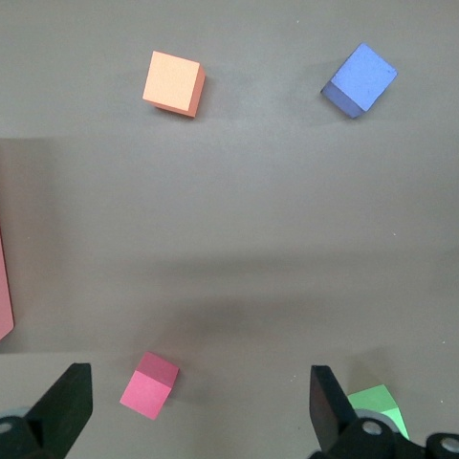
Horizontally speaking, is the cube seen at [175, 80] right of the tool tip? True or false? False
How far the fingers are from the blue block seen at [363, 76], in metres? 0.417 metres
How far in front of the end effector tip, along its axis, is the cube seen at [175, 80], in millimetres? 314 millimetres
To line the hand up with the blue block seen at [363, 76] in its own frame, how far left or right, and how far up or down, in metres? Right 0.177 metres and up 0.226 metres
